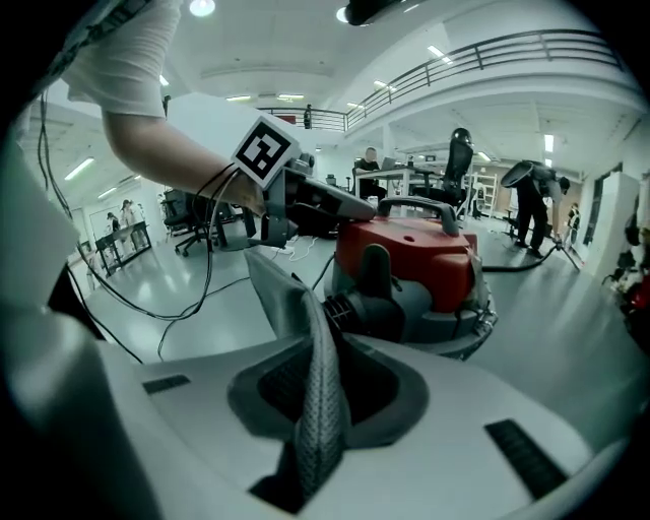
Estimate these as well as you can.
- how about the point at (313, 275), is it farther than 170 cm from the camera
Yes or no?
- no
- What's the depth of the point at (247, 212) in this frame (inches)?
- 57.0 in from the camera.
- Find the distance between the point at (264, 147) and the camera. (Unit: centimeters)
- Approximately 15.7 cm.
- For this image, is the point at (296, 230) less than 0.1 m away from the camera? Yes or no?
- no
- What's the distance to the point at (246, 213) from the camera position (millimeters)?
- 1441 mm, roughly.
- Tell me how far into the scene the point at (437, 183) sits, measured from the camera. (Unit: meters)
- The camera is 1.810 m from the point at (437, 183).
